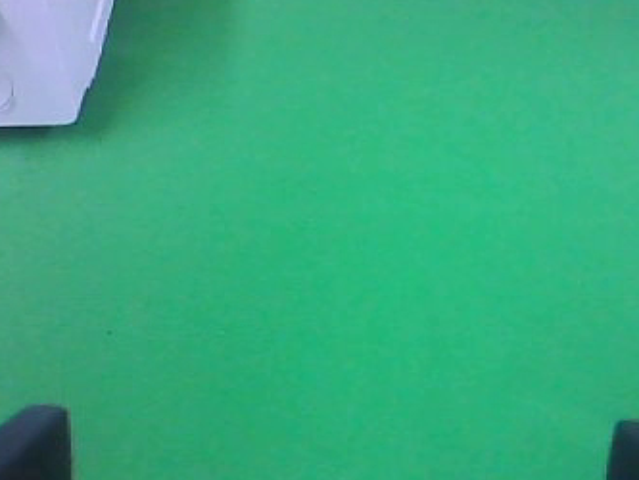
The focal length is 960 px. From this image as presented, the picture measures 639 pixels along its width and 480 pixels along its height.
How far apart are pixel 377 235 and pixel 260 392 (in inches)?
4.25

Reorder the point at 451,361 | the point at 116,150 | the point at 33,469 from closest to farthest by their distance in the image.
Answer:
the point at 33,469 → the point at 451,361 → the point at 116,150

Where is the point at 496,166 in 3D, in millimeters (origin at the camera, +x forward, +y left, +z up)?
(518, -96, 40)

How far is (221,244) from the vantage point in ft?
1.586

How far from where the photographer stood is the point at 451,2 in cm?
62.0

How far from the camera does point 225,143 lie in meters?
0.534

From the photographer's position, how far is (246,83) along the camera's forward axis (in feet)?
1.863

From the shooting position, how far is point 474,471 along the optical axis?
398 mm

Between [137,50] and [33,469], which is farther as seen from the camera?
[137,50]

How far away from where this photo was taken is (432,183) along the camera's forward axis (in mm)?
510

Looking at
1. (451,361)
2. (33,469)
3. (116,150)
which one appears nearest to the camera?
(33,469)

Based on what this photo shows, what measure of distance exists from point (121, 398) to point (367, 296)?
12.2 cm

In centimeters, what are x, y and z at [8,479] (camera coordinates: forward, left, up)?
(9.9, 3.1, -2.4)

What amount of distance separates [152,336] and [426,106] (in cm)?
21.4

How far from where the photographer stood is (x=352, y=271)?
47.0cm

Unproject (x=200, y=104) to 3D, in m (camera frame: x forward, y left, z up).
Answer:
(0.555, 0.069, 0.078)

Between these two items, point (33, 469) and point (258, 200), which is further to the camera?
point (258, 200)

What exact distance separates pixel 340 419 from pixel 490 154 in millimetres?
186

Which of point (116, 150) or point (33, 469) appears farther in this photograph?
point (116, 150)

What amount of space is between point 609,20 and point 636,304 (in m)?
0.230

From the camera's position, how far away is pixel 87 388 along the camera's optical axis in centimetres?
42.8

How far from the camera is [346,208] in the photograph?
0.499 metres
